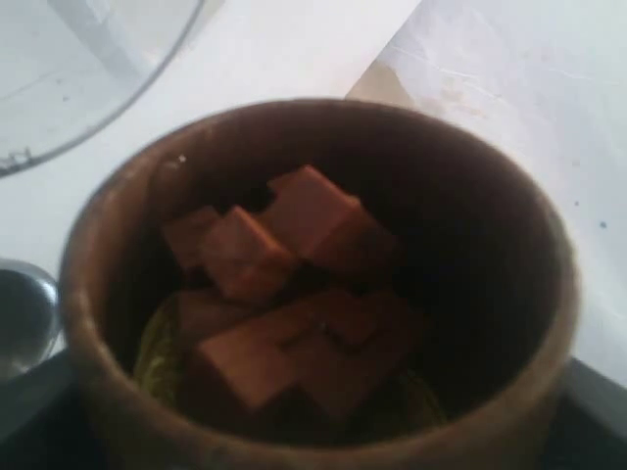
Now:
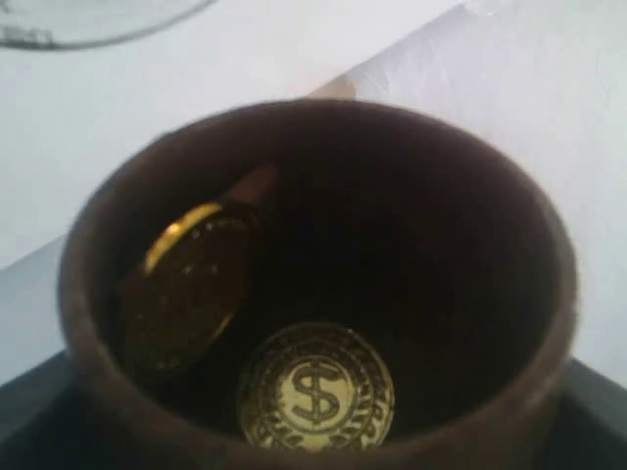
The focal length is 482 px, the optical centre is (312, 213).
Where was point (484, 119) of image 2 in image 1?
[541, 45]
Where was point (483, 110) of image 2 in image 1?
[536, 35]
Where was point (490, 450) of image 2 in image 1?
on the gripper
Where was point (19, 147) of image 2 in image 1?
hidden
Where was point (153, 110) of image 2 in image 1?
hidden
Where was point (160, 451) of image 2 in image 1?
on the gripper
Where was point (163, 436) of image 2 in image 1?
on the gripper
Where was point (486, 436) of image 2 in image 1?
on the gripper
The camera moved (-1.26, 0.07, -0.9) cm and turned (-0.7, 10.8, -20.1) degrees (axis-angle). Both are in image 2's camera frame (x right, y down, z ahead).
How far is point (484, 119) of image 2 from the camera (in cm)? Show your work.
Same point in image 1: (541, 45)
Lens distortion: small
Corrected for the turn = (541, 45) rotated by (0.7, -10.8, 20.1) degrees = (480, 119)
Disparity in x = 480 - 484 = -4 px, too small to triangulate
Depth: about 85.1 cm
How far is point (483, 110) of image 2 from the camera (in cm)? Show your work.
Same point in image 1: (536, 35)
Lens distortion: small
Corrected for the turn = (536, 35) rotated by (0.7, -10.8, 20.1) degrees = (479, 109)
Disparity in x = 479 - 483 = -4 px, too small to triangulate
Depth: about 85.7 cm
